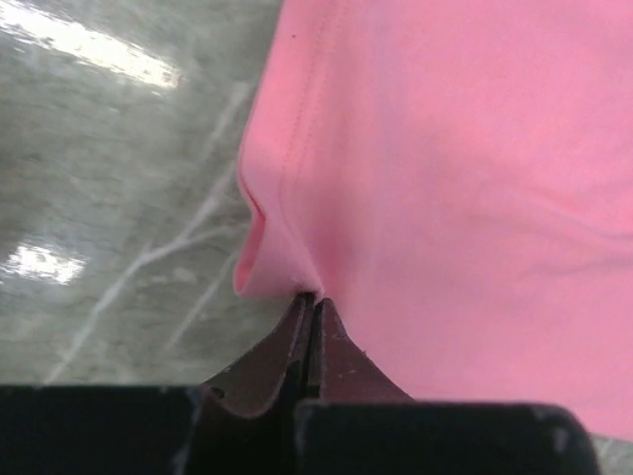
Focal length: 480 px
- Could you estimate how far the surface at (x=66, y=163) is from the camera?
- Close to 6.7 inches.
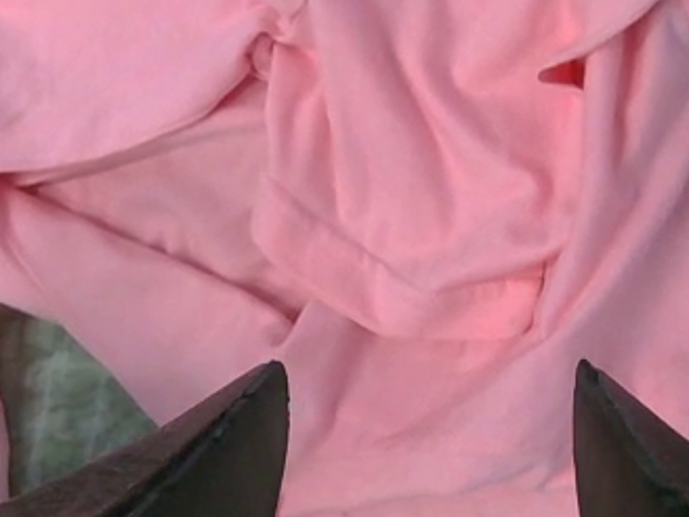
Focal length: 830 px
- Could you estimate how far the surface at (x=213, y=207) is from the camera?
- Close to 14.2 inches.
